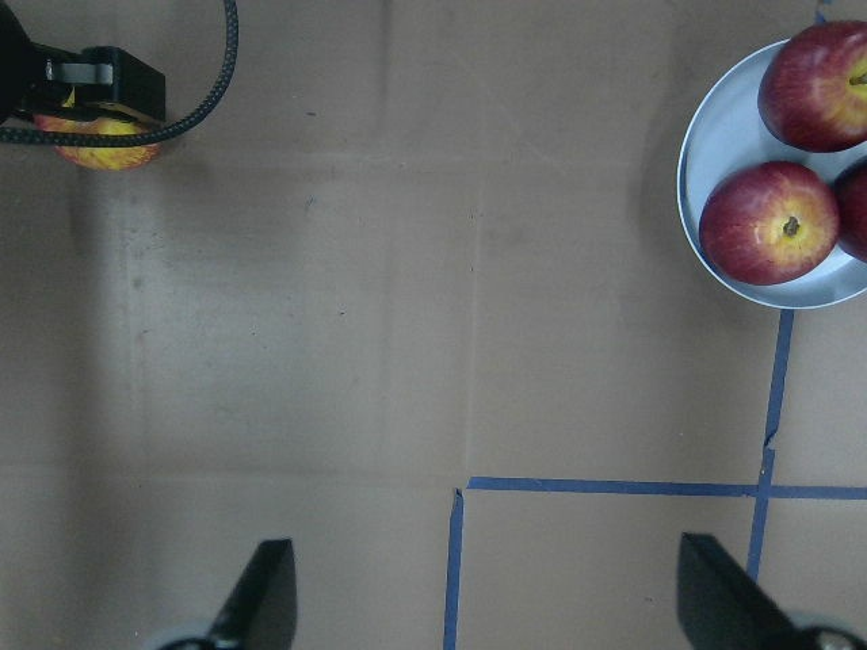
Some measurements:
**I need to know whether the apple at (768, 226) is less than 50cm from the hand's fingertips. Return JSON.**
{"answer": true}

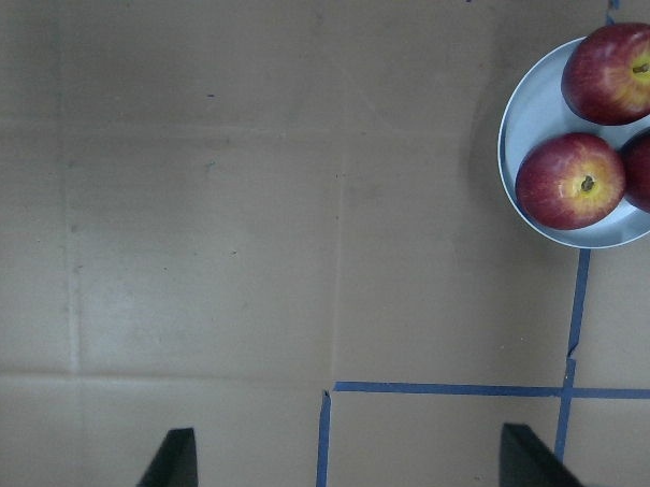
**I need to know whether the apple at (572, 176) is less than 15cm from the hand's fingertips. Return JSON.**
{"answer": false}

